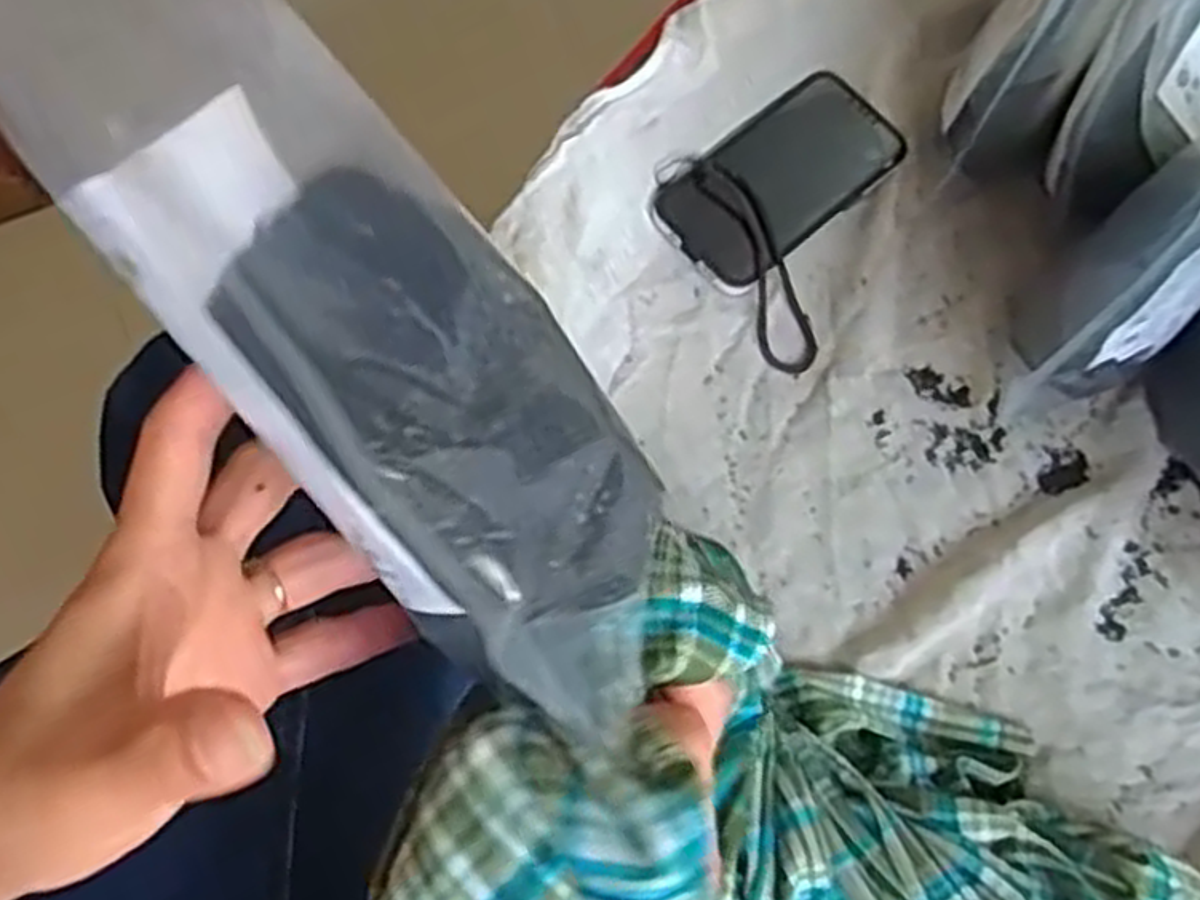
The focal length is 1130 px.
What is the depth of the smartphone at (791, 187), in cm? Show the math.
Opposite edges: (684, 252), (869, 105)
Real span across the line of sight ≈ 13.8 cm
Span in pixels = √((869 − 684)² + (252 − 105)²) = 236 px
Distance = focal length × real span ÷ span in pixels = 1130 × 13.8 ÷ 236 = 66.1 cm
